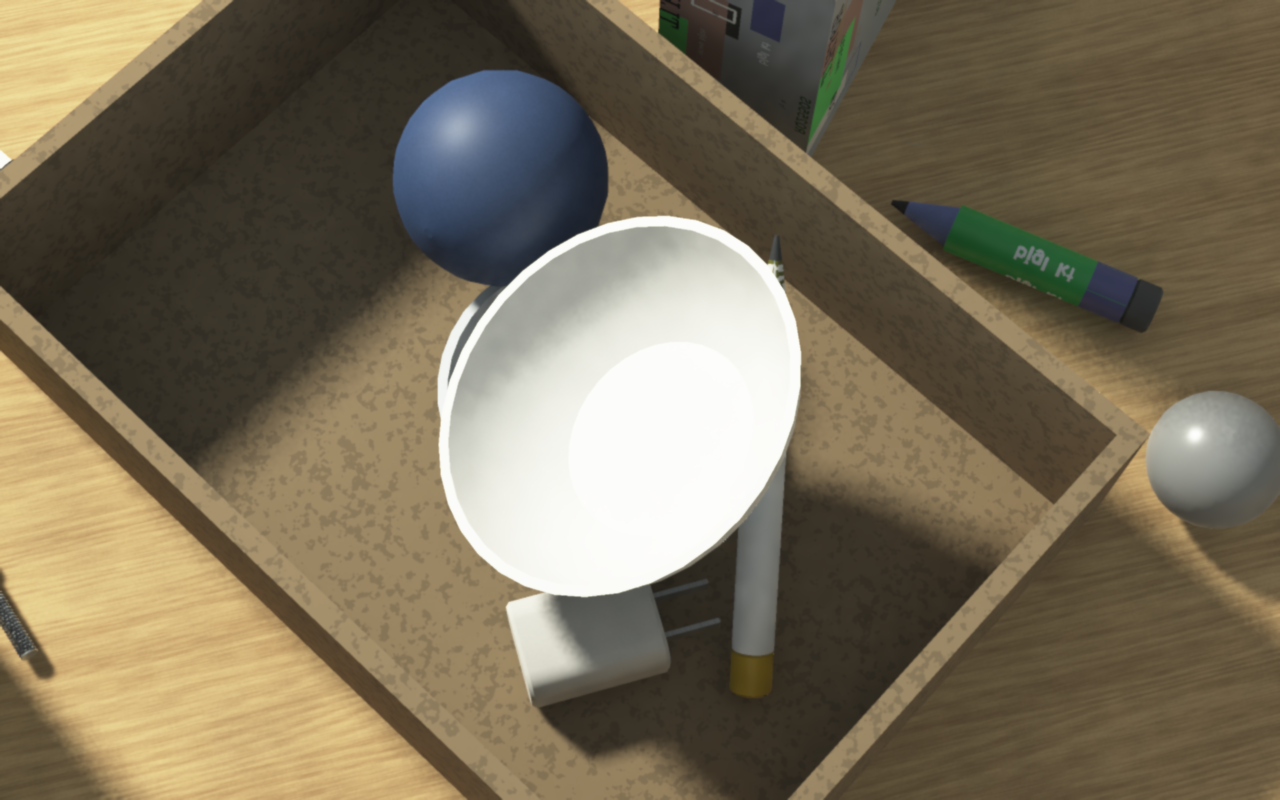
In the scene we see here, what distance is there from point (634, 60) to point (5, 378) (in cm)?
22.8

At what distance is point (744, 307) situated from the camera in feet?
1.95

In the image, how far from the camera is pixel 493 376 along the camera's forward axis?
2.024 ft

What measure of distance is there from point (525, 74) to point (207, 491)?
16.1 centimetres

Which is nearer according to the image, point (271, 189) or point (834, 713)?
point (834, 713)

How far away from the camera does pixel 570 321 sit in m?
0.62

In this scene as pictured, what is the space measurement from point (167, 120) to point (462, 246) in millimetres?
110

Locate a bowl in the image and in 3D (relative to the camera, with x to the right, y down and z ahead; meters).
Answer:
[621,407], at (-0.006, 0.002, 0.615)

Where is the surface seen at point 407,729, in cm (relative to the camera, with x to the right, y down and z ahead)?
(-6.7, 9.5, 59.6)

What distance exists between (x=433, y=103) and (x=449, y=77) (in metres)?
0.09

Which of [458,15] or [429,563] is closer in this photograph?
[429,563]

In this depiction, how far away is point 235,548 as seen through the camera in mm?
578

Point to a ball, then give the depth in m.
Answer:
(1215, 459), 0.620 m

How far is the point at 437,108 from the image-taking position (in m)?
0.62

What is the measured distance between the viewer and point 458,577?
2.104 feet

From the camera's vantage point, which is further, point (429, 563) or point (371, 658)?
point (429, 563)

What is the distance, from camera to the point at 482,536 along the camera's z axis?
1.925 ft

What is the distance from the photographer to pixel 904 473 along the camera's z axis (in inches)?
25.84

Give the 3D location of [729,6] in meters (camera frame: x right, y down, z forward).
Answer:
(0.027, -0.120, 0.626)
